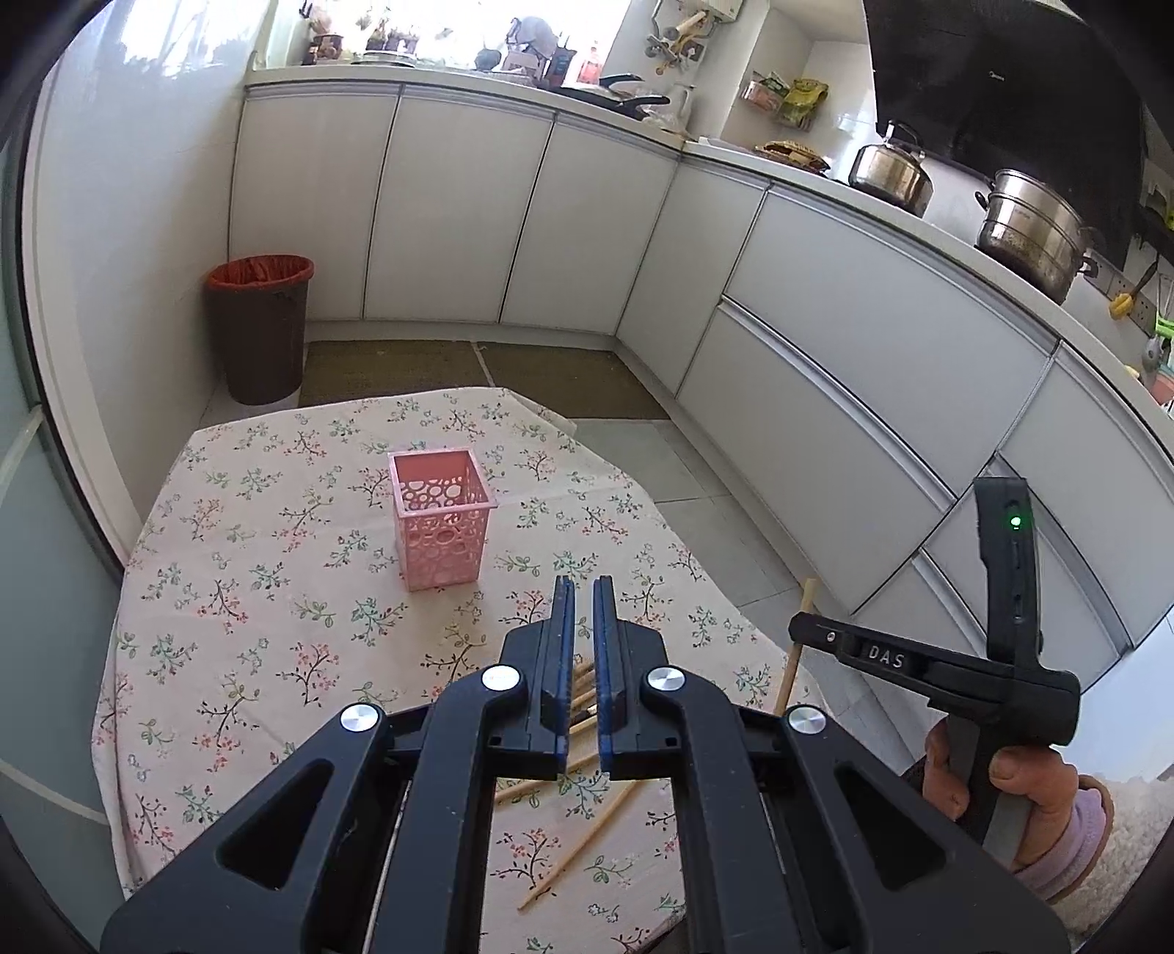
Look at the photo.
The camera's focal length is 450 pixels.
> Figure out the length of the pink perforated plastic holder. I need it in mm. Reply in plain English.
close to 118 millimetres
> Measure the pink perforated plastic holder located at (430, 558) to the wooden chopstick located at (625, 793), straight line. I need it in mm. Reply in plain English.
Looks like 245 millimetres.
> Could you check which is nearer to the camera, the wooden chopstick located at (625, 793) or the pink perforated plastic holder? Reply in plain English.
The wooden chopstick, by the look of it.
